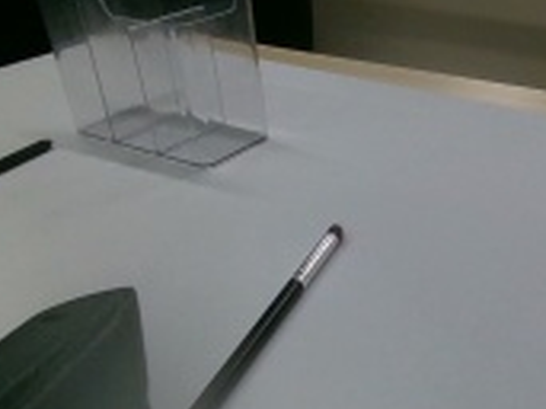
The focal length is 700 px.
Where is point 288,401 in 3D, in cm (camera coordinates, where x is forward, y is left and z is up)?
(24.8, -0.6, -7.0)

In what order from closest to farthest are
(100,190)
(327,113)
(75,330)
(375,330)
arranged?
(75,330)
(375,330)
(100,190)
(327,113)

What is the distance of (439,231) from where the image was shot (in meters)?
0.339

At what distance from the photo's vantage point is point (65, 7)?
456mm

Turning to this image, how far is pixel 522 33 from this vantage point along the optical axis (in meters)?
1.541

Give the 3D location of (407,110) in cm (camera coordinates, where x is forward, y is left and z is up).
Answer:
(49.2, -9.6, 6.7)

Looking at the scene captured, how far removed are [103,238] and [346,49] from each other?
5.208 ft

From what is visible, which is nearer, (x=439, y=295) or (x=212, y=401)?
(x=212, y=401)

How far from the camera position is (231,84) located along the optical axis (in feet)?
1.436

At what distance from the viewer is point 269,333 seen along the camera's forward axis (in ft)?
0.929

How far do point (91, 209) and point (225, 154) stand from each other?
8.6cm

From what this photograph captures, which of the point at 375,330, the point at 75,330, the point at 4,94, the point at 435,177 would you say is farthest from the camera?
the point at 4,94

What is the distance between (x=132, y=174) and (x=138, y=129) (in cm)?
3.4

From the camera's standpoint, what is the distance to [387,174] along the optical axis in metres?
0.402

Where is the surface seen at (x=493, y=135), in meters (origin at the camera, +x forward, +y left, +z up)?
(0.435, -0.141, 0.045)

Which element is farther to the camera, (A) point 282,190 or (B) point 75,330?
(A) point 282,190

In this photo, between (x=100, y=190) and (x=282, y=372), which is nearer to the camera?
(x=282, y=372)

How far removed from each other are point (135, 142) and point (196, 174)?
0.192 feet

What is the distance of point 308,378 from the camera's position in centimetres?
25.7

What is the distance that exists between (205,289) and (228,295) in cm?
1.3

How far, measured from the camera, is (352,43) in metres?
1.858

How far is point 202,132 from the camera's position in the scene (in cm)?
43.3

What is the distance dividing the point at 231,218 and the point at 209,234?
1.9 cm
